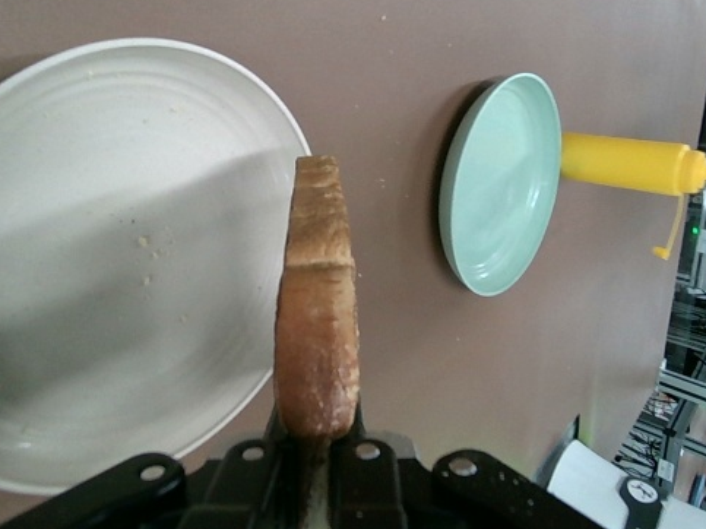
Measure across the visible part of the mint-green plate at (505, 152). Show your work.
Actual size ≈ 19.6 cm
Edges: (477, 292), (521, 74)
Size in pixels = sqrt((521 - 477)^2 + (292 - 74)^2) = 222 px
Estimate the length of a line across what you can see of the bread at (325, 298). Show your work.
Actual size ≈ 1.7 cm
Edges: (278, 298), (354, 298)
Size in pixels = 354 - 278 = 76 px
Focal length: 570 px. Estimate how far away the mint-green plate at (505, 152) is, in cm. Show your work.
Distance = focal length * actual size / size in pixels = 570 * 19.6 / 222 = 50.3 cm
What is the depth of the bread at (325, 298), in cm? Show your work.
Distance = focal length * actual size / size in pixels = 570 * 1.7 / 76 = 12.8 cm
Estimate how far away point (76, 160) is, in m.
0.231
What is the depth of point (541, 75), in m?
0.573
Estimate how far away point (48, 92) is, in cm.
21.2
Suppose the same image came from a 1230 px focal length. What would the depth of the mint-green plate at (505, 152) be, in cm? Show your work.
Distance = focal length * actual size / size in pixels = 1230 * 19.6 / 222 = 108.6 cm
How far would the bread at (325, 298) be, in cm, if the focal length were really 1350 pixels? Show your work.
Distance = focal length * actual size / size in pixels = 1350 * 1.7 / 76 = 30.2 cm
